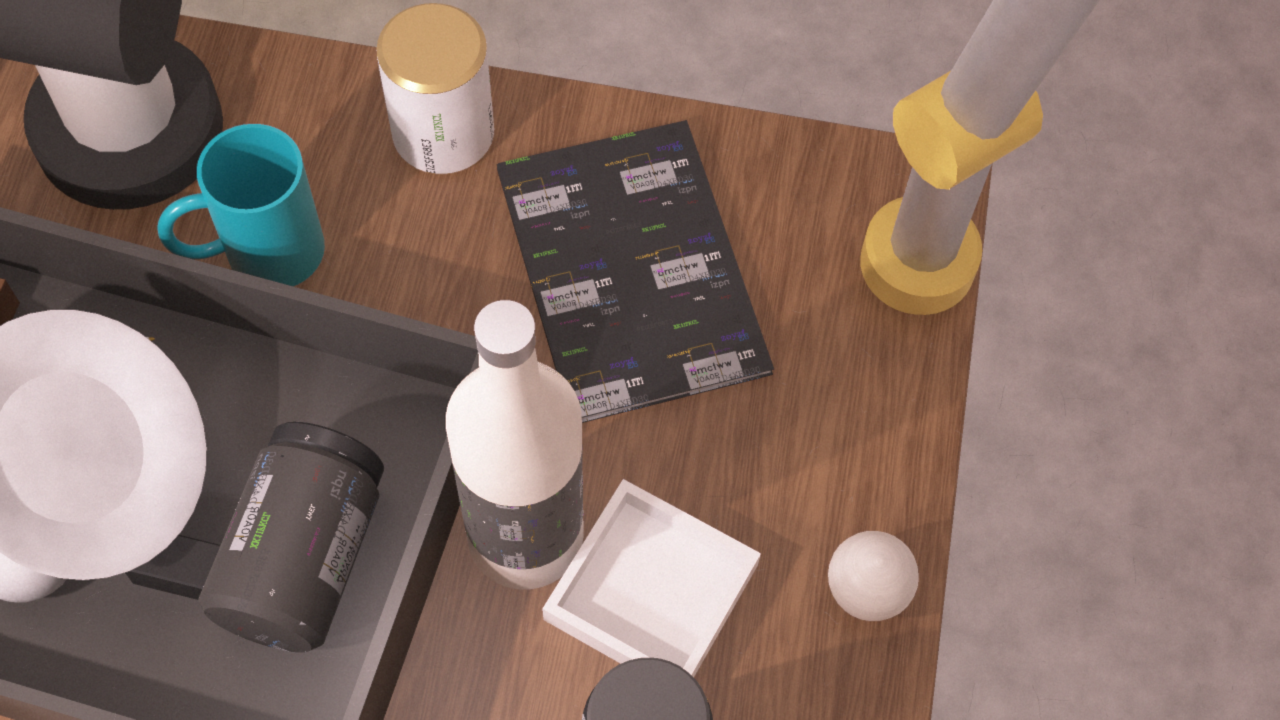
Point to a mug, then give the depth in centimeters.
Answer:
(253,182), 121.4 centimeters

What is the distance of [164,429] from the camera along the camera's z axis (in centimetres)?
110.9

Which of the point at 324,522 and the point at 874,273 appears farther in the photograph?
the point at 874,273

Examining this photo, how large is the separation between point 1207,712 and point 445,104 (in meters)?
1.100

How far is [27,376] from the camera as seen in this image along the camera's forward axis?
3.497ft

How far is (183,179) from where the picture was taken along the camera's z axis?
48.97 inches

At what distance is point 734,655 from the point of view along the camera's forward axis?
1119mm

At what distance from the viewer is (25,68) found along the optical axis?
1.299 meters

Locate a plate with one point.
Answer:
(92, 446)

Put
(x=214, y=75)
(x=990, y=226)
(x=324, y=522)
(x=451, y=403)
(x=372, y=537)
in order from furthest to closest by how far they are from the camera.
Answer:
(x=990, y=226), (x=214, y=75), (x=372, y=537), (x=324, y=522), (x=451, y=403)

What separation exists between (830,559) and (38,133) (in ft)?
2.047

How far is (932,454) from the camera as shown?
1182mm

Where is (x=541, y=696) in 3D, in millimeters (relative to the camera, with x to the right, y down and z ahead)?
(-62, 211, 1104)

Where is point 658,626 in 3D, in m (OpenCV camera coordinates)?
(0.012, 0.170, 1.123)

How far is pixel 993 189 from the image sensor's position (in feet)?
6.857

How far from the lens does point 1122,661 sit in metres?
1.843

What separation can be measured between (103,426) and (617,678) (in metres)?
0.365

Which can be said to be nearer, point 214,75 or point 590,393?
point 590,393

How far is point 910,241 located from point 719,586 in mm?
263
